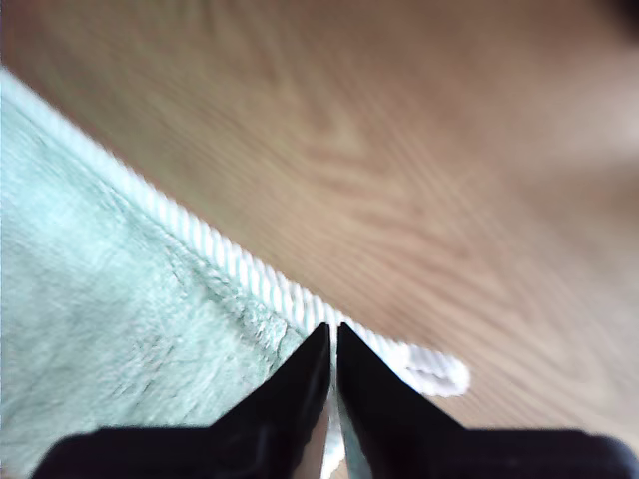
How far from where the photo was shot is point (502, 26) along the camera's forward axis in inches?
9.04

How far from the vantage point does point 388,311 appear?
21.8 cm

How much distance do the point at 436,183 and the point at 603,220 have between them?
8.7 centimetres

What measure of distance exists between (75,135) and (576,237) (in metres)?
0.243

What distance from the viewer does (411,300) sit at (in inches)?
8.65

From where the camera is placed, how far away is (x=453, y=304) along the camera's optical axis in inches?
8.70

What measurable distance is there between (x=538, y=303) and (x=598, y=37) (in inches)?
5.55

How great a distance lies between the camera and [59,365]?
7.88 inches

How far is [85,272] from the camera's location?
0.654 feet

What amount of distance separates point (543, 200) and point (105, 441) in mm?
224

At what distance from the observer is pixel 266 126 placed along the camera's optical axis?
220 mm

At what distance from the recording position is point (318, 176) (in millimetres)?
220

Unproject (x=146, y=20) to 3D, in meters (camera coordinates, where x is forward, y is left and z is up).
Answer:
(0.218, 0.086, 0.106)

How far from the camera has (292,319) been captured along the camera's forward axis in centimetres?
21.4

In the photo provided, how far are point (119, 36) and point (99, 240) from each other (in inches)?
3.90

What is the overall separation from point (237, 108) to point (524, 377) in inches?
7.53

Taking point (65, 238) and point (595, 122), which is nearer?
point (65, 238)

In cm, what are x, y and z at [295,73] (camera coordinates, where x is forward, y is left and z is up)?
(22.2, 1.5, 8.3)

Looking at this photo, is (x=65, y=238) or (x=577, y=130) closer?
(x=65, y=238)

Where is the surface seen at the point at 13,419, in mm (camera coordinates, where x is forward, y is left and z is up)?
(199, 138, -79)
